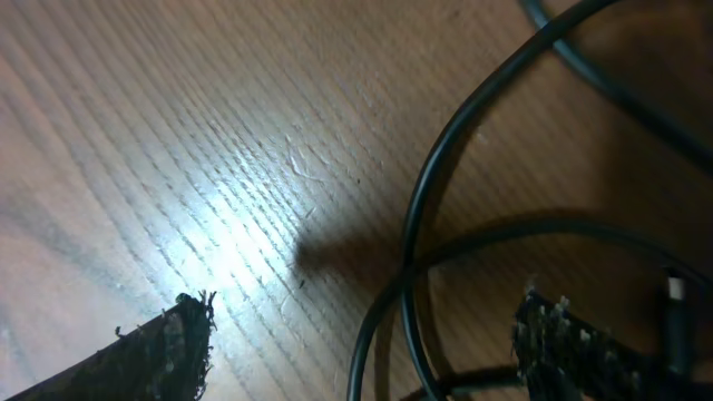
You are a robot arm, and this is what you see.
[request] How far away does the point at x=597, y=142 sit from the point where this was shot?
[reply] 0.110 m
[request] The point at x=388, y=108 and the point at x=28, y=216: which of them is farther from the lens?
[reply] The point at x=28, y=216
[request] Checking: how far is the point at x=194, y=174 from my camera right now?
[reply] 0.130 m
[request] please estimate depth for the point at x=226, y=316
[reply] 0.135 m
[request] Which has the larger depth value, the point at x=390, y=52 or the point at x=25, y=93?
[reply] The point at x=25, y=93
